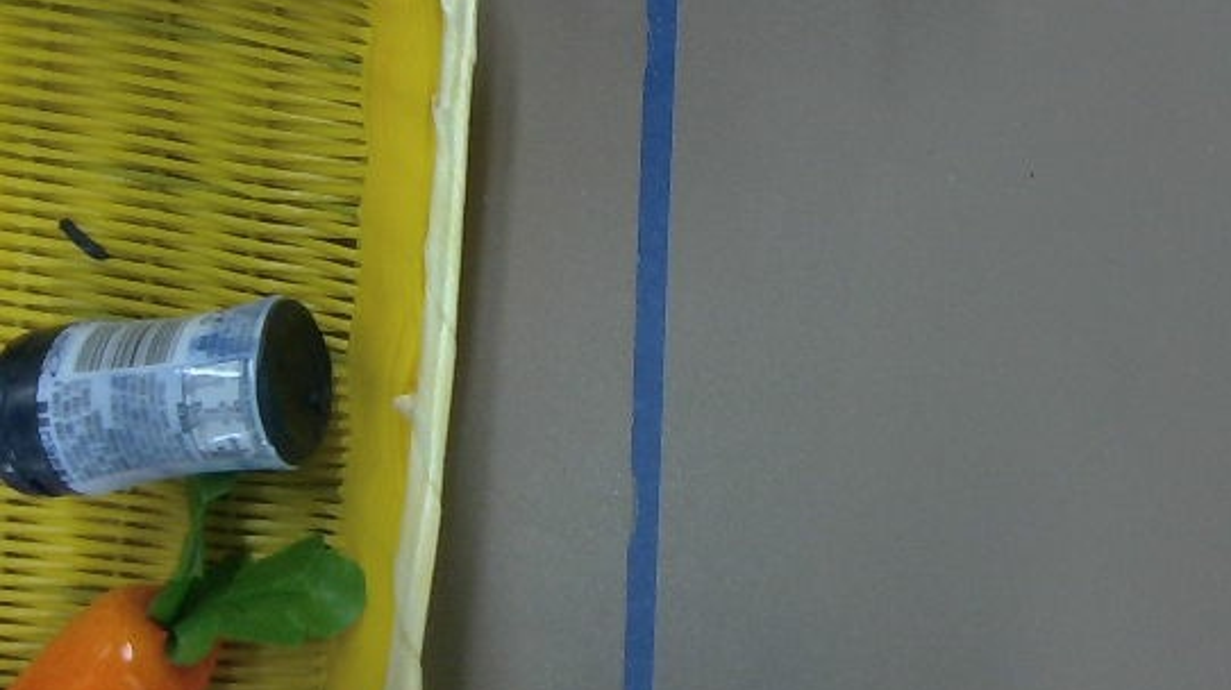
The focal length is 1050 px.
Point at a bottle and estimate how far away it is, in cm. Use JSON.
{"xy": [114, 405], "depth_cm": 27.7}
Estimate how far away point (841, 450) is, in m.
0.353
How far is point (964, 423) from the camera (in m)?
0.356
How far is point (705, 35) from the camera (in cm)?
33.4
